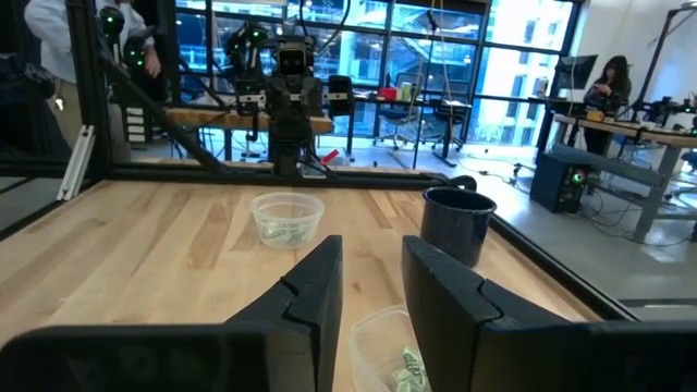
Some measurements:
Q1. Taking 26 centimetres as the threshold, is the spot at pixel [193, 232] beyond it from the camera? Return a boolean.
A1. True

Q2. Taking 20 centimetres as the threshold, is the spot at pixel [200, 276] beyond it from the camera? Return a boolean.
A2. True

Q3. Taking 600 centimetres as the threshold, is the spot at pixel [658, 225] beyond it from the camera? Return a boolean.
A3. False

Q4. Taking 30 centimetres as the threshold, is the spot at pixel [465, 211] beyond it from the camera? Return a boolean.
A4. True

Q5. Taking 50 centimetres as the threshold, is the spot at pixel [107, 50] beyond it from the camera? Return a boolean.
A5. True

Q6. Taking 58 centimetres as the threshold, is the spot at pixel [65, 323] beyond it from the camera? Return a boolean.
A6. False

